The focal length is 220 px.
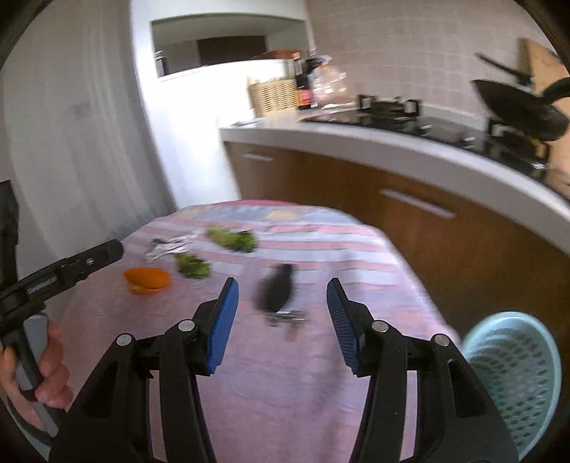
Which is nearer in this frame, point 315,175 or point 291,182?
point 315,175

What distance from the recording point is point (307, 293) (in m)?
0.25

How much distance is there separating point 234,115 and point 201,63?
48.6 cm

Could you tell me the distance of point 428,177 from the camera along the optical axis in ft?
0.95

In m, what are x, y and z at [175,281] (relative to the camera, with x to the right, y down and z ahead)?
(-0.156, 0.071, 0.283)

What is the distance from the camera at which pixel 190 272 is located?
281 mm

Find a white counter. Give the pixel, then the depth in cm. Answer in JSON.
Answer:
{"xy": [392, 142], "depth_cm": 31.9}

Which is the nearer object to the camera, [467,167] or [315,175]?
[467,167]

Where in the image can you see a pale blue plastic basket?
(513, 370)

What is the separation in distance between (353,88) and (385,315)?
0.99 metres

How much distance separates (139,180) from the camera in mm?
882

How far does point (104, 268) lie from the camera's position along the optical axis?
32.1 centimetres

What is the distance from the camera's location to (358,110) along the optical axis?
59.6 cm

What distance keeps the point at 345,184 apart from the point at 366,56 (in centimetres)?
72.5

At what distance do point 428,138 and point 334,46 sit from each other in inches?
31.95

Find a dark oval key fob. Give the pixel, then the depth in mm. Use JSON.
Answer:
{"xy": [276, 290], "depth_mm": 247}

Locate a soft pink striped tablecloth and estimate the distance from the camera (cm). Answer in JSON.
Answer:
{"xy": [285, 392], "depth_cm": 16.2}

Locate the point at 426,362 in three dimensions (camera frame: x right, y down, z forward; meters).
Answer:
(0.054, 0.049, 0.059)

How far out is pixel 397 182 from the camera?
35.4 centimetres

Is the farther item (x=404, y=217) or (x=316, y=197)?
(x=316, y=197)

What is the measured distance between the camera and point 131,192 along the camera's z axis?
34.50 inches

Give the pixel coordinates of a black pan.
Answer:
(517, 107)
